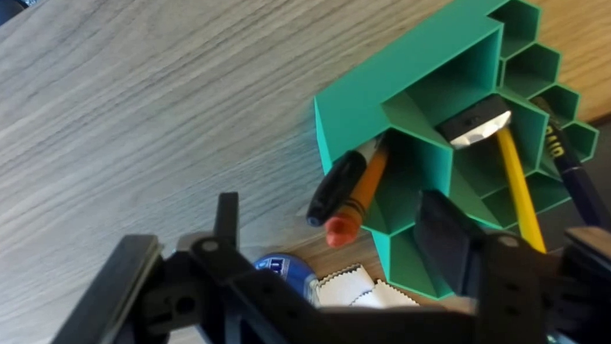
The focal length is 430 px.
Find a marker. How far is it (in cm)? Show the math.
Location: (337, 185)
Edge pixels: (330, 170), (354, 186)
Size in pixels = sqrt((354 - 330)^2 + (186 - 170)^2) = 29 px
Physical size ≈ 1.2 cm
Distance = focal length * physical size / size in pixels = 430 * 1.2 / 29 = 17.8 cm
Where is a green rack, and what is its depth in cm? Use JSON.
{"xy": [472, 54], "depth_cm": 20.3}
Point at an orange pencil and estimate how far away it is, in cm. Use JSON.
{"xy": [342, 226], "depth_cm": 18.4}
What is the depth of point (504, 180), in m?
0.220
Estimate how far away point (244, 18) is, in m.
0.245
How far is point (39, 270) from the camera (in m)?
0.351
